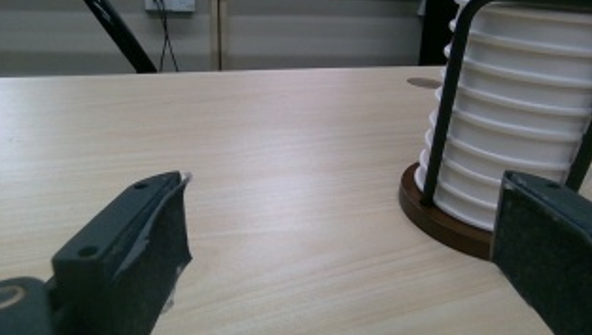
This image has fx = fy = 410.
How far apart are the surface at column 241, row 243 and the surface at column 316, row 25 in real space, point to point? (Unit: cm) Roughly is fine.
The Euclidean distance from the surface at column 241, row 243 to the surface at column 316, row 25 measures 160 centimetres.
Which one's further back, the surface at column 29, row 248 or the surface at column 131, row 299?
Given the surface at column 29, row 248 and the surface at column 131, row 299, the farther one from the lens is the surface at column 29, row 248.
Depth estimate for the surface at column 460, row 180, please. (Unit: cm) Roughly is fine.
The camera is separated from the surface at column 460, row 180 by 21 centimetres.
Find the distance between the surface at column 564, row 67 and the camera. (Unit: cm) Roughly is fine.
The distance between the lens and the surface at column 564, row 67 is 17 centimetres.
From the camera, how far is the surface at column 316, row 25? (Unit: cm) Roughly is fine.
The distance from the camera to the surface at column 316, row 25 is 168 centimetres.
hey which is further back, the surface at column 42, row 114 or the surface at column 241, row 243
Of the two, the surface at column 42, row 114 and the surface at column 241, row 243, the farther is the surface at column 42, row 114.
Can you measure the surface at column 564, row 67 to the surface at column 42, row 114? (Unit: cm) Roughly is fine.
The segment joining the surface at column 564, row 67 and the surface at column 42, row 114 has a length of 39 centimetres.
